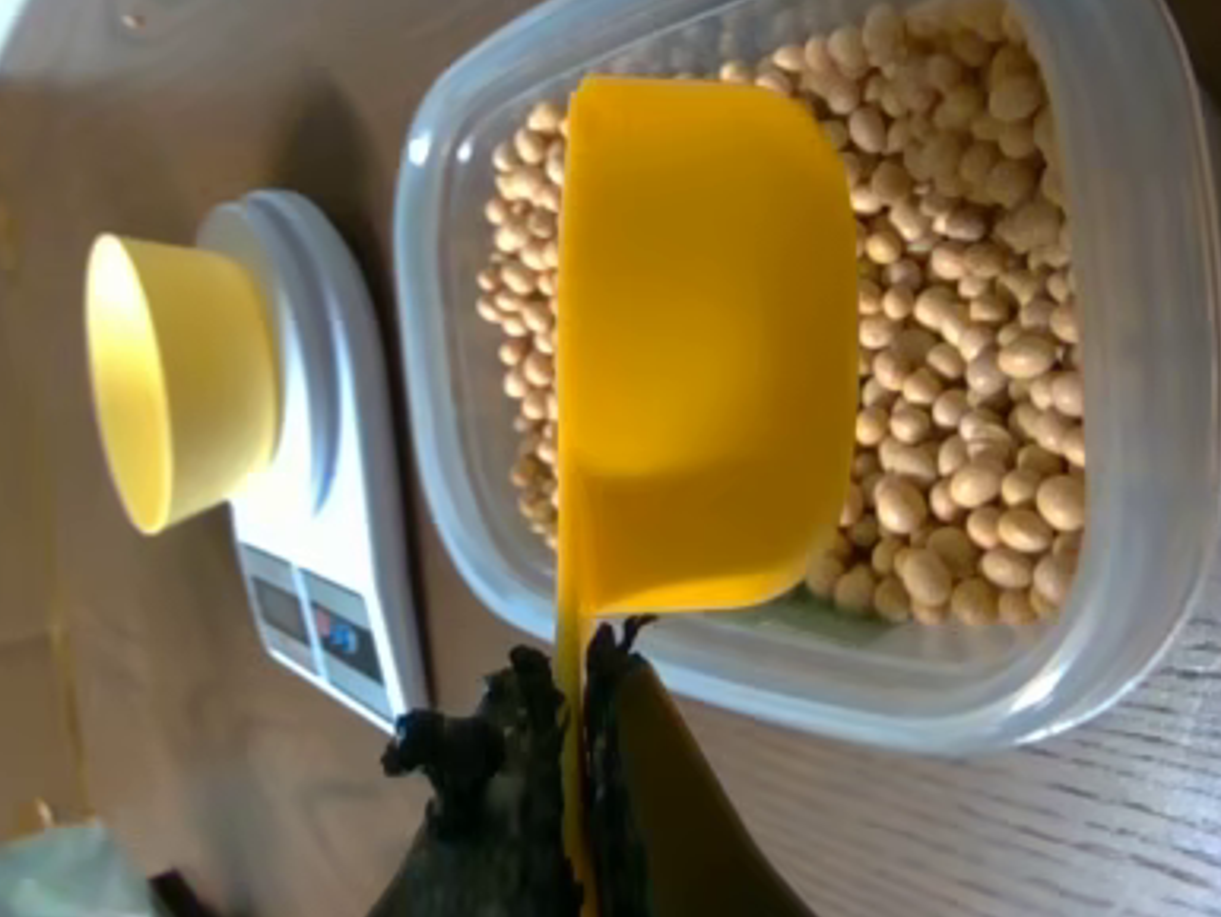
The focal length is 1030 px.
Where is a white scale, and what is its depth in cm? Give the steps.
Location: (315, 509)
Edge pixels: (277, 192), (341, 699)
Size in pixels = sqrt((341 - 277)^2 + (699 - 192)^2) = 511 px
Real size: about 21.7 cm
Depth = focal length * real size / size in pixels = 1030 * 21.7 / 511 = 43.7 cm
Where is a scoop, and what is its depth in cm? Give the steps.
Location: (702, 220)
Edge pixels: (705, 84), (705, 607)
Size in pixels = 607 - 84 = 523 px
Real size: about 5.5 cm
Depth = focal length * real size / size in pixels = 1030 * 5.5 / 523 = 10.8 cm
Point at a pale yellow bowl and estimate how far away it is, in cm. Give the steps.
Location: (182, 356)
Edge pixels: (167, 247), (200, 508)
Size in pixels = sqrt((200 - 167)^2 + (508 - 247)^2) = 263 px
Real size: about 9.9 cm
Depth = focal length * real size / size in pixels = 1030 * 9.9 / 263 = 38.8 cm
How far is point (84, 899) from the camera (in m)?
1.14
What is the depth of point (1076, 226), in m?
0.11
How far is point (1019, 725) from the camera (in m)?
0.12
